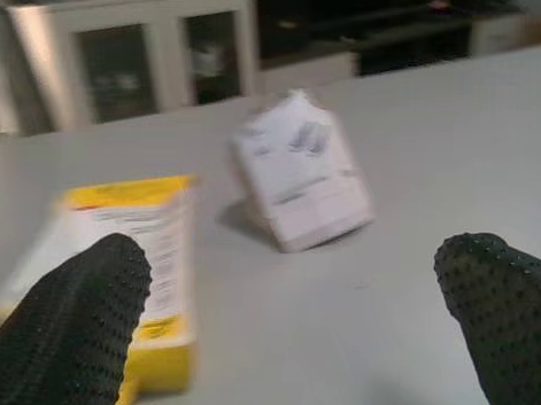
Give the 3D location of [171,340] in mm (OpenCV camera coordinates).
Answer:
(-43, 60, 202)

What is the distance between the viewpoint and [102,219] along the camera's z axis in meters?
0.292

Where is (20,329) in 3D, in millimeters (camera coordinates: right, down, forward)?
(-35, 18, 64)

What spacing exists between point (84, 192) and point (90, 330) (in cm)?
26.0

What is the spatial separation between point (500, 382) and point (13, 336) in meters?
0.078

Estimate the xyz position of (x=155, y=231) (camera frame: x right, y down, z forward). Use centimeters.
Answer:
(-7.1, 1.8, 28.5)

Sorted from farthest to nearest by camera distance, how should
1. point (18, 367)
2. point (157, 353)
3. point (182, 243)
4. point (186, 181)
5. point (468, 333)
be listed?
point (186, 181), point (182, 243), point (157, 353), point (468, 333), point (18, 367)

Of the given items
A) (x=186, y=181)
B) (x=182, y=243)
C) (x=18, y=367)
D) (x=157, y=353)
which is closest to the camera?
(x=18, y=367)

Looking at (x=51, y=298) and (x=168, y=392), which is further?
(x=168, y=392)

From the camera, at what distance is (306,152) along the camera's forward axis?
330 mm

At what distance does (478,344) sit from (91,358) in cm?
6.9

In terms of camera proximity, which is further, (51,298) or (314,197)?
(314,197)

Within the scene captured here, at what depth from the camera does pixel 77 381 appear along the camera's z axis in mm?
66

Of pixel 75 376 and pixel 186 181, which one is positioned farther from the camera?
pixel 186 181

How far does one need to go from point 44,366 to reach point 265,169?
0.266 m

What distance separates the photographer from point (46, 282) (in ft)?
0.245

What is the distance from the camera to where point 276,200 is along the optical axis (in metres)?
0.317

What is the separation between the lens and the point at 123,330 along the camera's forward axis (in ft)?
0.278

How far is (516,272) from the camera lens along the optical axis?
80 millimetres

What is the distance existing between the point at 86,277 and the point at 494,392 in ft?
0.240

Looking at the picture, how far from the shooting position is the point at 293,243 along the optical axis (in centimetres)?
31.3

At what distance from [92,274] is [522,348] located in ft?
0.232

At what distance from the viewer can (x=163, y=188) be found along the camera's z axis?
30.8 cm
